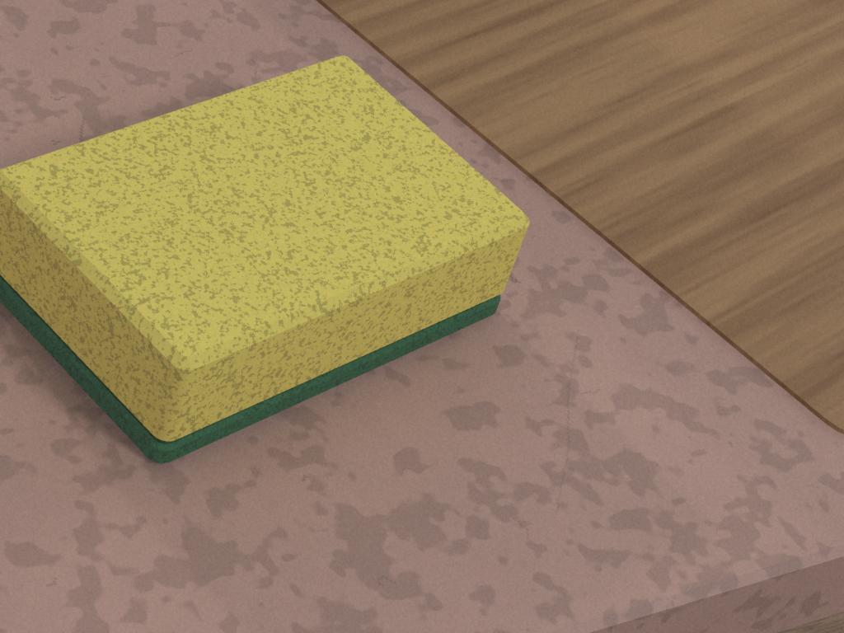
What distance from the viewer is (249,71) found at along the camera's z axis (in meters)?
0.625

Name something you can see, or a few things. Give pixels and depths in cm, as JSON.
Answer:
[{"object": "sponge", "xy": [250, 252], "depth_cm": 52.2}]

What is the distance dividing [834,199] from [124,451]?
23.4cm

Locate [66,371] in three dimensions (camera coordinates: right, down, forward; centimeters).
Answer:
(-7.9, 1.2, 52.3)

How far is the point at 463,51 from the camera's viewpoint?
2.149ft

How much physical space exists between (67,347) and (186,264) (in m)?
0.034

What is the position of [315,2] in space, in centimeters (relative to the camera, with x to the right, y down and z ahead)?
(-3.0, -8.7, 65.6)

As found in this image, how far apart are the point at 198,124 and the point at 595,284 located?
0.371 ft

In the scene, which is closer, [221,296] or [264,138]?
[221,296]

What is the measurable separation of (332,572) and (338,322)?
57 millimetres

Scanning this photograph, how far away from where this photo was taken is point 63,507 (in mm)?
495

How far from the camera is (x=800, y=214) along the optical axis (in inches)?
25.19

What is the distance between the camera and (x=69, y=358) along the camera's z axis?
1.708 feet

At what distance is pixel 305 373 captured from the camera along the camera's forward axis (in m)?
0.528

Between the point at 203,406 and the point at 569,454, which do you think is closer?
the point at 203,406

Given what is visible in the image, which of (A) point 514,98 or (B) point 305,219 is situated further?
(A) point 514,98

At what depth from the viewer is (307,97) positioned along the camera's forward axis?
0.569 meters

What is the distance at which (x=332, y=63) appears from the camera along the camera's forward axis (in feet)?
1.909
